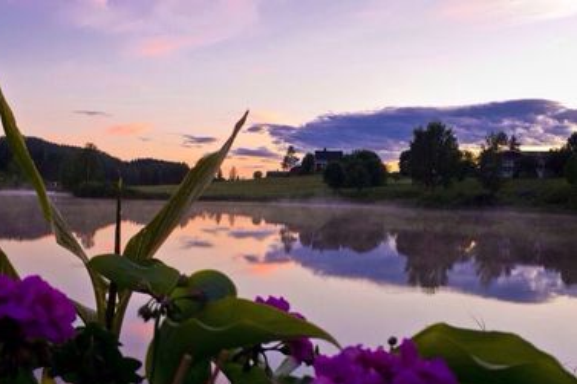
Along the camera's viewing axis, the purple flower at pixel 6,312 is 103 cm out.
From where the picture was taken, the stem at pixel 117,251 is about 111 cm away.
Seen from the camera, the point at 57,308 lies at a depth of 103 cm.
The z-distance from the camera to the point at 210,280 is 108 cm.
